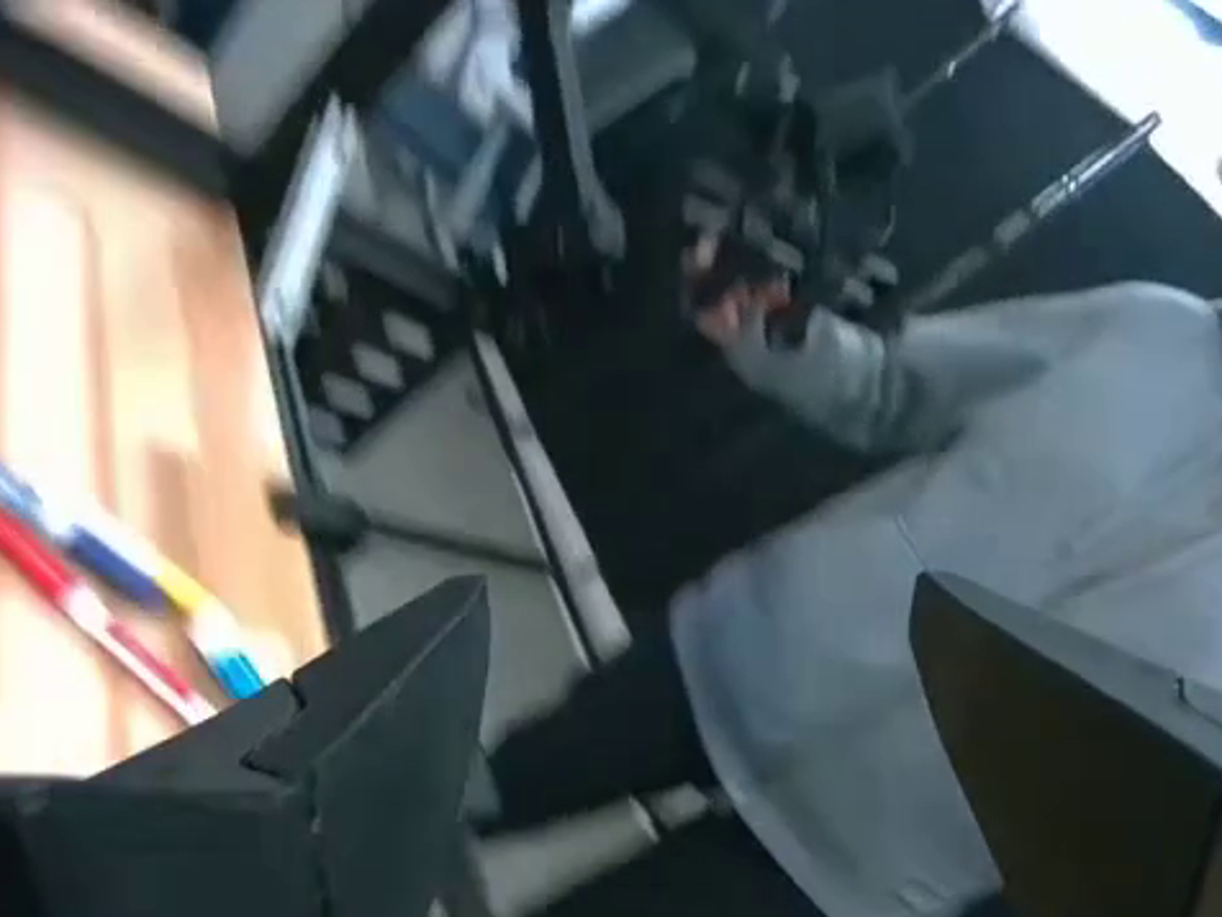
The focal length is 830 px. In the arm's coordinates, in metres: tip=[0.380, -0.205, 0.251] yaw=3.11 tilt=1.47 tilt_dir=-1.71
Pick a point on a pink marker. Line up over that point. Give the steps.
Pink marker: at (39, 563)
Going straight down, the gripper lands: below the picture
Gap right in the picture ≈ -0.090 m
Gap up in the picture ≈ 0.172 m
Picture right, in the arm's axes = (cos(yaw), sin(yaw)) = (cos(3.11), sin(3.11)) = (-1.000, 0.032)
Picture up, in the arm's axes = (-sin(yaw), cos(yaw)) = (-0.032, -1.000)
Move = gap right × picture right + gap up × picture up = -0.090 × (-1.000, 0.032) + 0.172 × (-0.032, -1.000) = (0.084, -0.175) m
Goal = tip + move = (0.380, -0.205) + (0.084, -0.175) = (0.464, -0.380) m
Length of the move = √(0.084² + (-0.175)²) = 0.194 m
Already lined up (within 0.02 m)? 0.194 ≥ 0.02, so no
